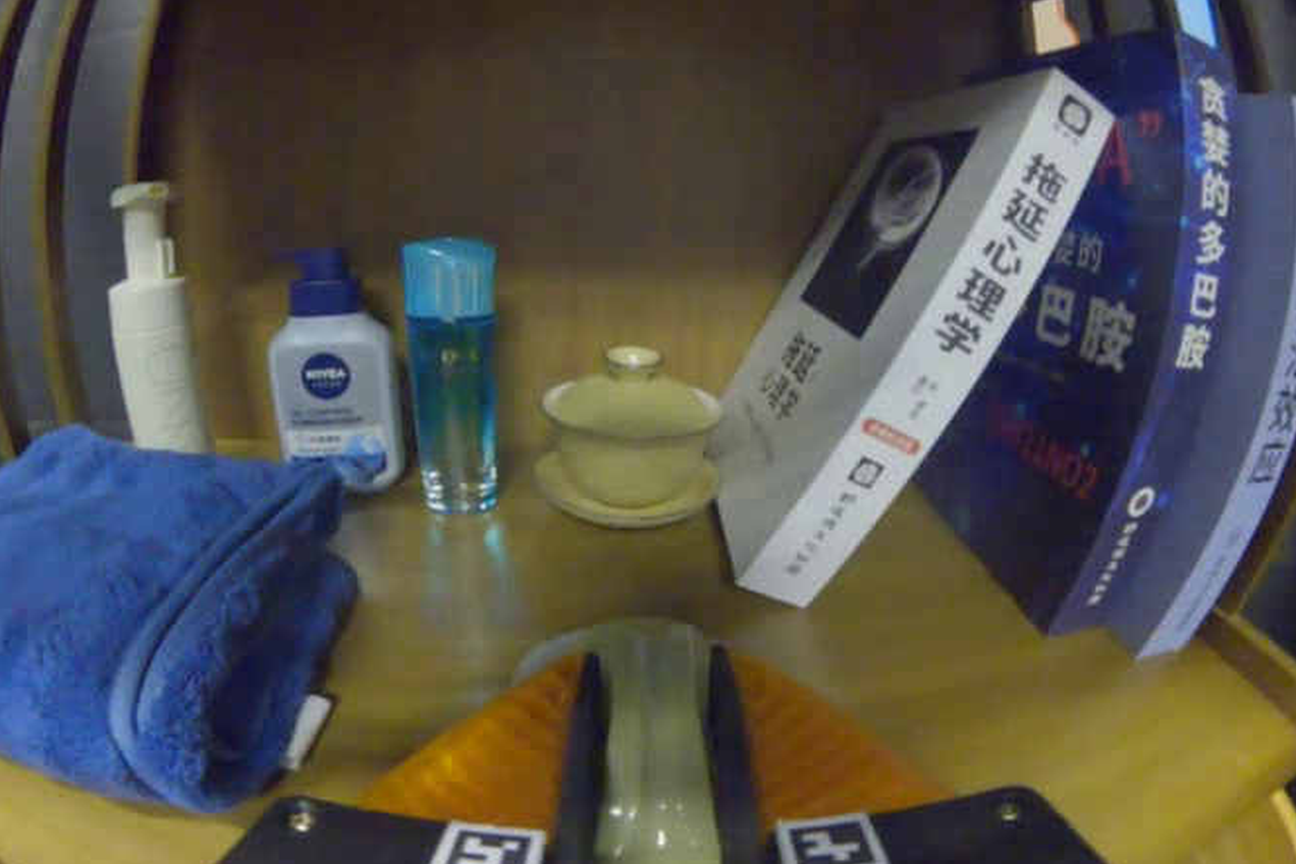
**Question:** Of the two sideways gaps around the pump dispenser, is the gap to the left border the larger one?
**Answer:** no

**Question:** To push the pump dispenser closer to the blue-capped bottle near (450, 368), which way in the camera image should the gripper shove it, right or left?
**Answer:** right

